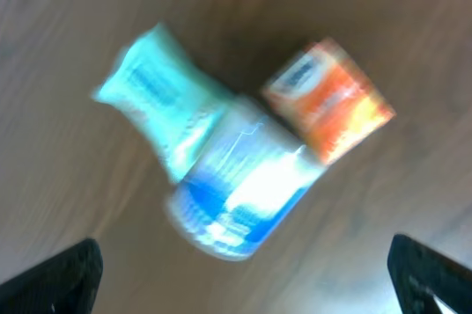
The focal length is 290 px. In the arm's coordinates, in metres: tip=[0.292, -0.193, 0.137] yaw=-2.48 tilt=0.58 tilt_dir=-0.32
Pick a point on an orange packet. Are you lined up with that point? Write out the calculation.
Orange packet: at (321, 93)
Going straight down, the gripper lands at: (302, 207)
Offset right in the image: about 0.020 m
Offset up in the image: about 0.084 m
Image right, in the arm's axes = (cos(yaw), sin(yaw)) = (cos(-2.48), sin(-2.48)) = (-0.789, -0.614)
Image up, in the arm's axes = (-sin(yaw), cos(yaw)) = (0.614, -0.789)
Move = offset right * image right + offset up * image up = 0.020 * (-0.789, -0.614) + 0.084 * (0.614, -0.789) = (0.036, -0.079) m
Goal = tip + move = (0.292, -0.193) + (0.036, -0.079) = (0.328, -0.272) m
Distance to move = sqrt(0.036^2 + (-0.079)^2) = 0.087 m
Lined up (within 0.02 m)? 0.087 >= 0.02, so no
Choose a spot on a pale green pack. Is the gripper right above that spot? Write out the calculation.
Pale green pack: at (166, 96)
Going straight down, the gripper lands at: (302, 207)
Offset right in the image: about -0.112 m
Offset up in the image: about 0.094 m
Image right, in the arm's axes = (cos(yaw), sin(yaw)) = (cos(-2.48), sin(-2.48)) = (-0.789, -0.614)
Image up, in the arm's axes = (-sin(yaw), cos(yaw)) = (0.614, -0.789)
Move = offset right * image right + offset up * image up = -0.112 * (-0.789, -0.614) + 0.094 * (0.614, -0.789) = (0.146, -0.005) m
Goal = tip + move = (0.292, -0.193) + (0.146, -0.005) = (0.438, -0.198) m
Distance to move = sqrt(0.146^2 + (-0.005)^2) = 0.146 m
Lined up (within 0.02 m)? 0.146 >= 0.02, so no
